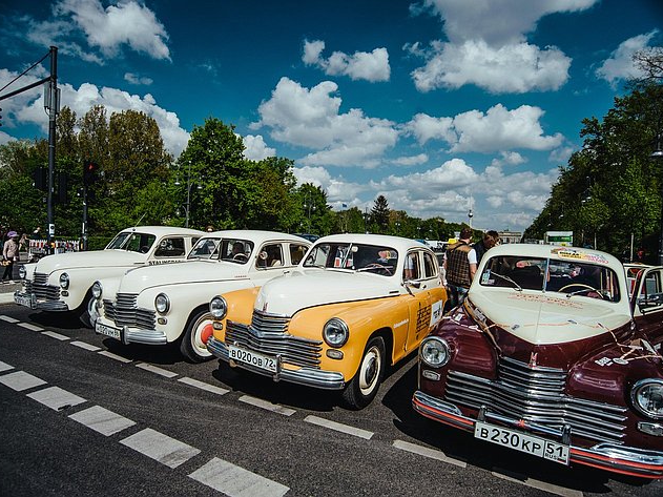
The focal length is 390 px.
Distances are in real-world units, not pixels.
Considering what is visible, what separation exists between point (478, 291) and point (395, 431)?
2060mm

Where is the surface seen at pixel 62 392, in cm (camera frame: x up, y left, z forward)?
(-172, 321, 462)

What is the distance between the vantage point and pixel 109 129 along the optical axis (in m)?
42.3

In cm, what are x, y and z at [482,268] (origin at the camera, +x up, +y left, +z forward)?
(-27, -204, 531)

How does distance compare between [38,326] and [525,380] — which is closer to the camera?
[525,380]

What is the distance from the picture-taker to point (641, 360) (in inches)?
127

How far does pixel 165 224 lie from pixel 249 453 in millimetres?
34699

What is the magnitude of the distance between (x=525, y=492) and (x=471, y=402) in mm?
745

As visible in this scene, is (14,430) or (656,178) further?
(656,178)

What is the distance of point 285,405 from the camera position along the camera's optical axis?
4.57 meters

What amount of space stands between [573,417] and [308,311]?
2625mm

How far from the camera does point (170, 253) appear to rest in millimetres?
8719

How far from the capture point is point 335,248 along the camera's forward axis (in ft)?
20.4

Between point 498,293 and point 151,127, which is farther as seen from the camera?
point 151,127

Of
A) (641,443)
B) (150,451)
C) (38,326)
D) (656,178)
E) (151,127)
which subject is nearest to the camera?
(641,443)

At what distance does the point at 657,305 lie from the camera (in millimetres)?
4799

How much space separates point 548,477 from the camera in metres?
3.39

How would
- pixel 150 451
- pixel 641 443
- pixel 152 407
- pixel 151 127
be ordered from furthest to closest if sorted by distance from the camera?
pixel 151 127 → pixel 152 407 → pixel 150 451 → pixel 641 443

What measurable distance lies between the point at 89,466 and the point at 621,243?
38502 millimetres

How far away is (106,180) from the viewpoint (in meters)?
42.2

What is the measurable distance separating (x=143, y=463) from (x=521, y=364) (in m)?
3.31

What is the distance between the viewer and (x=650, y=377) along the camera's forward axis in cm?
300

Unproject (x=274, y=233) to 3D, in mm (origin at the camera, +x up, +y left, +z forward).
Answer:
(290, 1125, 7706)
